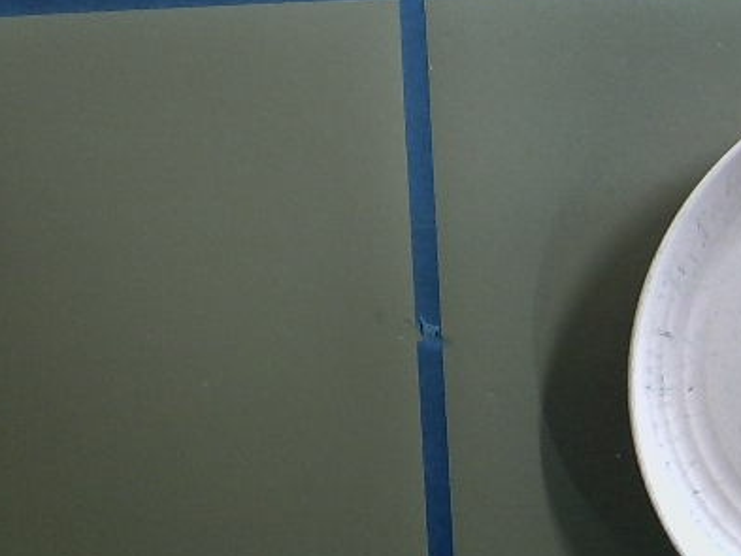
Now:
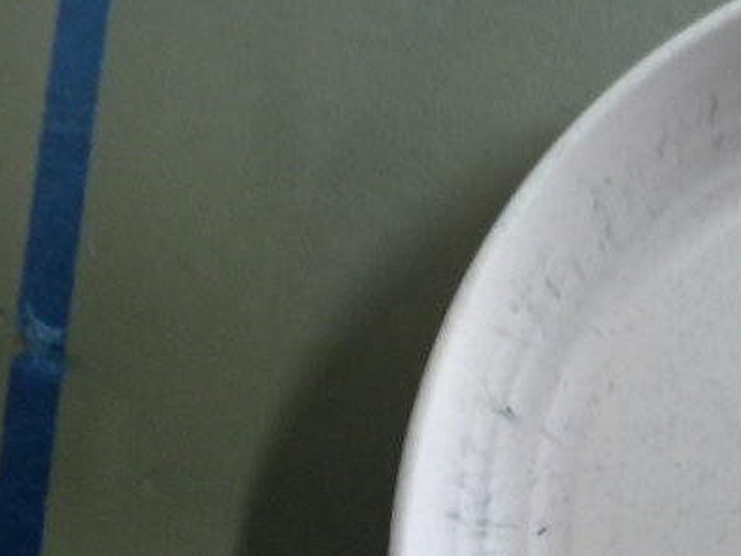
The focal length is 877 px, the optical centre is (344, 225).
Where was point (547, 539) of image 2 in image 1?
[693, 393]
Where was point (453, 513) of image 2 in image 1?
[647, 386]
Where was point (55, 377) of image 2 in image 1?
[439, 349]
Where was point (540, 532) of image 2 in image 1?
[689, 389]
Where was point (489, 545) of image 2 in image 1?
[666, 399]
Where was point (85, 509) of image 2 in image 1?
[464, 410]
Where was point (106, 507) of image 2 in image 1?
[474, 407]
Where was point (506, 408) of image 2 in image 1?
[666, 332]
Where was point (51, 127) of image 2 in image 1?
[415, 226]
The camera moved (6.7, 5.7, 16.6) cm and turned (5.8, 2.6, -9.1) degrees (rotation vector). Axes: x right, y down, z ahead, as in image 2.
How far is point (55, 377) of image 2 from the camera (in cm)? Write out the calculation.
In image 1: (439, 349)
Lens distortion: small
With the camera's turn undone = (439, 349) rotated by (-5.8, -2.6, 9.1) degrees = (372, 451)
Parallax in x = 372 − 55 = 317 px
Pixels from centre = 372 − 344 = 28 px
Depth = (focal length × move right − pixels from centre × move ahead) ÷ parallax = (877 × 6.7 − 28 × 16.6) ÷ 317 = (5875.9 − 464.8) ÷ 317 = 5411.1 ÷ 317 = 17.1 cm
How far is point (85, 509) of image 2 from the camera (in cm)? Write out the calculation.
In image 1: (464, 410)
Lens distortion: small
With the camera's turn undone = (464, 410) rotated by (-5.8, -2.6, 9.1) degrees = (388, 518)
Parallax in x = 388 − 85 = 303 px
Pixels from centre = 388 − 344 = 44 px
Depth = (focal length × move right − pixels from centre × move ahead) ÷ parallax = (877 × 6.7 − 44 × 16.6) ÷ 303 = (5875.9 − 730.4) ÷ 303 = 5145.5 ÷ 303 = 17.0 cm
